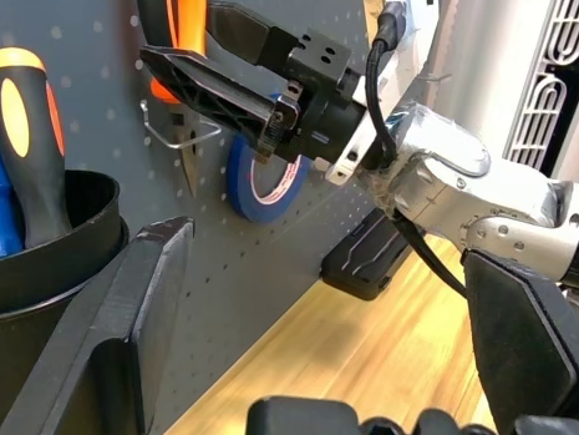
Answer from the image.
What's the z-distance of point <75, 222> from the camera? ~232 mm
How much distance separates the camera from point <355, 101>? ~264 mm
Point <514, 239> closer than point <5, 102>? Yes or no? No
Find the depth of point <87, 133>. ~282 mm
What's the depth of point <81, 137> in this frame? ~279 mm
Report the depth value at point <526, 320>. ~94 mm
